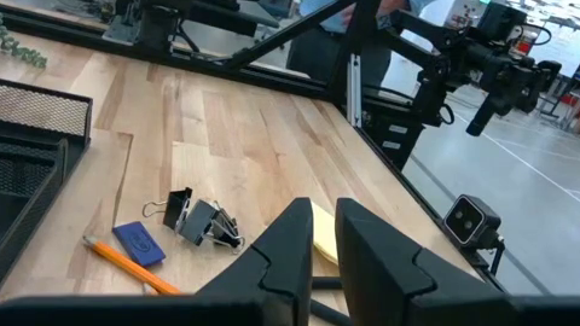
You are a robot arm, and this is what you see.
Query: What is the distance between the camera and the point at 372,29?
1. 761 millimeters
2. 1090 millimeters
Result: 1
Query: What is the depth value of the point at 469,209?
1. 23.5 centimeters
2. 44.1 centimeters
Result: 2
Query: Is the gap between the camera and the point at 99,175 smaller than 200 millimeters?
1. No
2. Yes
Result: 1
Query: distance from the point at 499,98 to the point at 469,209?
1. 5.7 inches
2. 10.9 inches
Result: 2
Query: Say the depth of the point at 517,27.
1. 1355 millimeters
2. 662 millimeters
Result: 2
